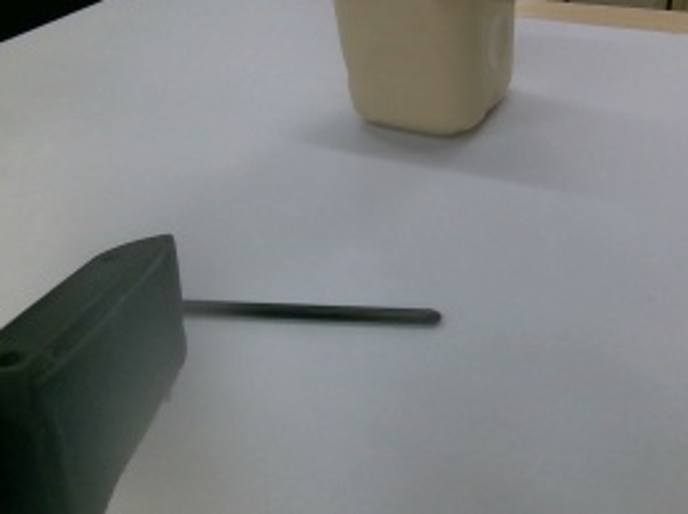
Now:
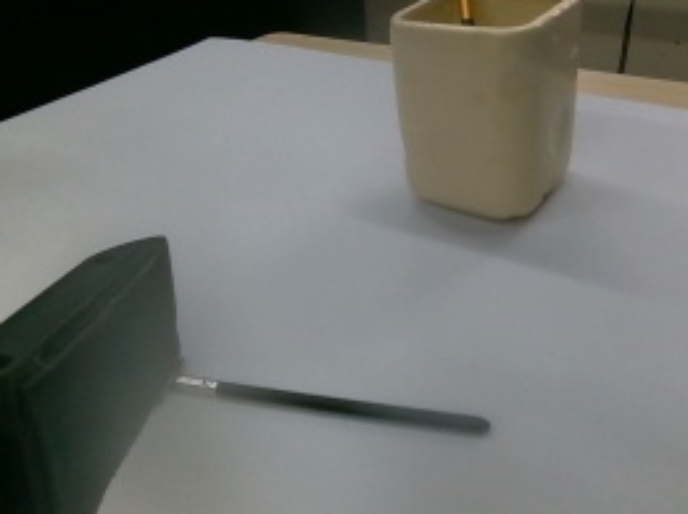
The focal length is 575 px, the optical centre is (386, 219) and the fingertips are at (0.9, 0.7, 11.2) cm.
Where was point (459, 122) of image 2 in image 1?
[400, 35]
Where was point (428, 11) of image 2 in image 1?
out of view
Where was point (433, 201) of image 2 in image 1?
[379, 122]
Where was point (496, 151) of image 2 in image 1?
[438, 63]
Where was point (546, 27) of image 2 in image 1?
out of view
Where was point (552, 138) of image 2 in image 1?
[492, 50]
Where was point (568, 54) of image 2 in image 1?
out of view
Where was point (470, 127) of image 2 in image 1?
[410, 40]
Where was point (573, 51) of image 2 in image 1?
out of view
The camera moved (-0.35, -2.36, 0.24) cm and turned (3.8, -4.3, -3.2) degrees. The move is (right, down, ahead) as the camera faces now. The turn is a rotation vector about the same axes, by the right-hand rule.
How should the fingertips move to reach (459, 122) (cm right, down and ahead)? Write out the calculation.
Same point in image 1: (400, 35)
Lens distortion: small
Corrected for the turn = (400, 35) rotated by (-3.8, 4.3, 3.2) degrees = (452, 78)
Shift in y = 78 - 122 = -44 px
Pixels from centre = 78 - 219 = -141 px
Depth = (focal length * move down - pixels from centre * move ahead) / shift = (575 * (-2.36) - (-141) * 0.24) / (-44) = (-1357 - (-33.84)) / (-44) = -1323.16 / (-44) = 30.1 cm
Right of the camera = (x - centre x) * depth / focal length = (459 - 386) * 30.1 / 575 = 3.8 cm
Down from the camera = (y - centre y) * depth / focal length = (122 - 219) * 30.1 / 575 = -5.1 cm
Offset = (right, down, depth) - fingertips = (3.8, -5.1, 30.1) - (0.9, 0.7, 11.2) = (2.9, -5.8, 18.9) cm
Between the fingers? no
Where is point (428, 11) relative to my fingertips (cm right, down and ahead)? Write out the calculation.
Same point in image 1: out of view, so can't triangulate
Estimated depth: about 32.0 cm
Right of the camera = (x - centre x) * depth / focal length = (428 - 386) * 32.0 / 575 = 2.3 cm
Down from the camera = (y - centre y) * depth / focal length = (11 - 219) * 32.0 / 575 = -11.6 cm
Offset = (right, down, depth) - fingertips = (2.3, -11.6, 32.0) - (0.9, 0.7, 11.2) = (1.4, -12.3, 20.8) cm
Between the fingers? no
